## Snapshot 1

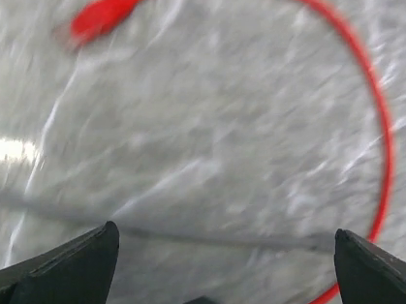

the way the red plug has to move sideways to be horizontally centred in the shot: right.
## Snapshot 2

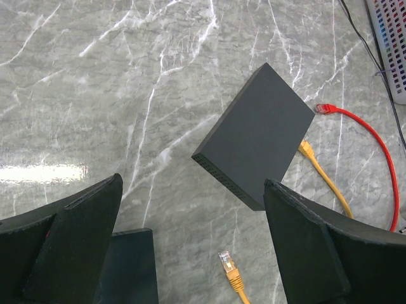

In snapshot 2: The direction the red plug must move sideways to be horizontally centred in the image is left.
